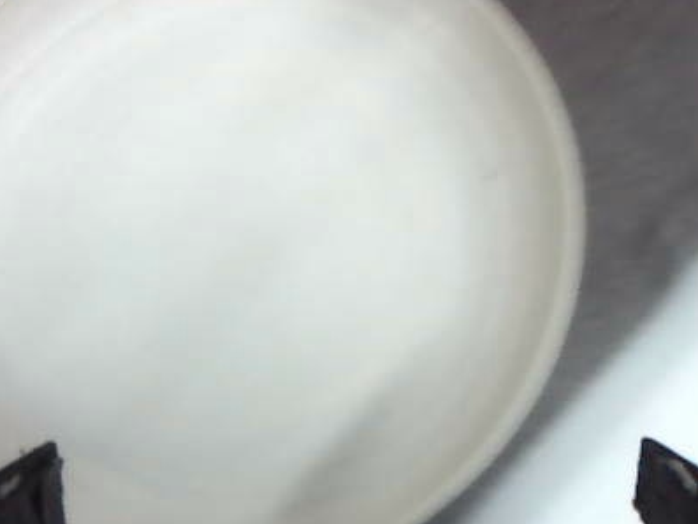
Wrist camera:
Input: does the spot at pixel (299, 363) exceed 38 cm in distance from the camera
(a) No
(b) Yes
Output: (a) No
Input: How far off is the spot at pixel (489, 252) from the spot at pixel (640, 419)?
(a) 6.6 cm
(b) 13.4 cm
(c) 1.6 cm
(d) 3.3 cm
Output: (a) 6.6 cm
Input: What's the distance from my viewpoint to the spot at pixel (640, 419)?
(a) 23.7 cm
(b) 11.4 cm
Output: (a) 23.7 cm
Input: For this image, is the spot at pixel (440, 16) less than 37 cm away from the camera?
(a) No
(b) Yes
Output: (b) Yes
